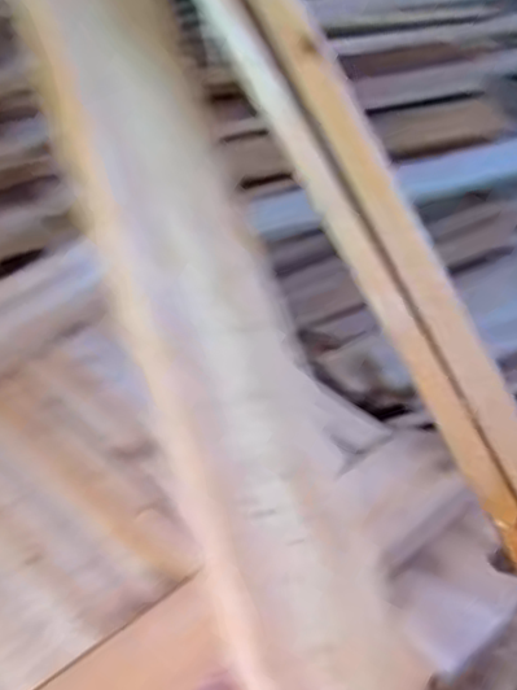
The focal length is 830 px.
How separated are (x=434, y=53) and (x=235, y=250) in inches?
41.63

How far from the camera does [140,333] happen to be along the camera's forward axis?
0.302 meters

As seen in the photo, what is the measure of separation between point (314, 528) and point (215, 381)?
0.064m

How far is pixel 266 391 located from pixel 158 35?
0.163m

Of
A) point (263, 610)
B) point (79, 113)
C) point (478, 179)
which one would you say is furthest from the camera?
point (478, 179)

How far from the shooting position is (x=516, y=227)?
3.716 feet

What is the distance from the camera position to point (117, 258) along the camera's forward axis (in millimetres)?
308

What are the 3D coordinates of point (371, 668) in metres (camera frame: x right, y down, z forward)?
(0.039, 0.113, 0.280)

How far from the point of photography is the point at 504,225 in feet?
3.645

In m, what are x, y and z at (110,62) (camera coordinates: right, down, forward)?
(-0.059, -0.111, 0.345)

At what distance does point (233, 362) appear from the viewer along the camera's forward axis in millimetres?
311

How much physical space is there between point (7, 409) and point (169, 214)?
32.8cm

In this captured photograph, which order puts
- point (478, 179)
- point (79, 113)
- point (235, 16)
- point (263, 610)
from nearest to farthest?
1. point (263, 610)
2. point (79, 113)
3. point (235, 16)
4. point (478, 179)

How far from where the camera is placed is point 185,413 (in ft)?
0.966

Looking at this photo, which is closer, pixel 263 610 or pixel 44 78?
pixel 263 610

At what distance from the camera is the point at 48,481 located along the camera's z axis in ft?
1.776

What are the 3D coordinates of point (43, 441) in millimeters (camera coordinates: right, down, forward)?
(-149, 68, 574)

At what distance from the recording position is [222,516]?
284 millimetres

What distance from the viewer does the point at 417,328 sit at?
353mm

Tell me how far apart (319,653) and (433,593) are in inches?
9.14

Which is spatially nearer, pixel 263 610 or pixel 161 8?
pixel 263 610

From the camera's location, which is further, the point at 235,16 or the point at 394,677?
the point at 235,16

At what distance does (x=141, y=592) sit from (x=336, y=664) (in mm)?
218
